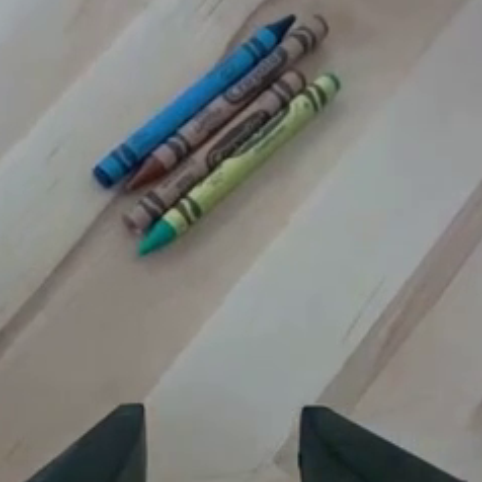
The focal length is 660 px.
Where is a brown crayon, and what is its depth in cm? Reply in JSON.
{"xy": [203, 163], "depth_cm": 21.8}
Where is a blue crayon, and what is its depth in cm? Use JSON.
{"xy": [233, 67], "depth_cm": 22.4}
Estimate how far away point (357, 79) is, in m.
0.234
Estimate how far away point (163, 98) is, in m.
0.228
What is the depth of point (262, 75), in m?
0.224
